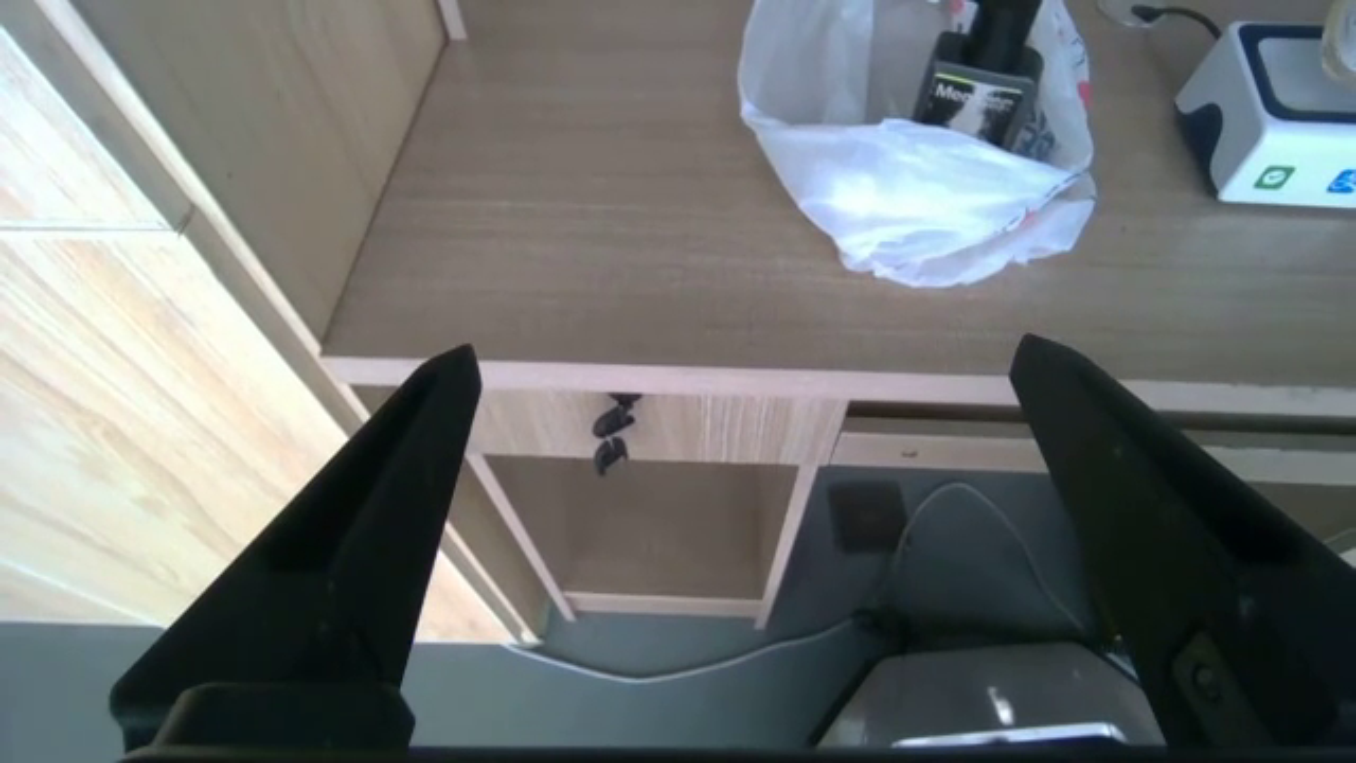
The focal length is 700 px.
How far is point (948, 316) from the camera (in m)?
0.416
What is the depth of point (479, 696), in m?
0.959
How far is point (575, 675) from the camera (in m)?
0.973
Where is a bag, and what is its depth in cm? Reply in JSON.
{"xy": [939, 208], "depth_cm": 38.7}
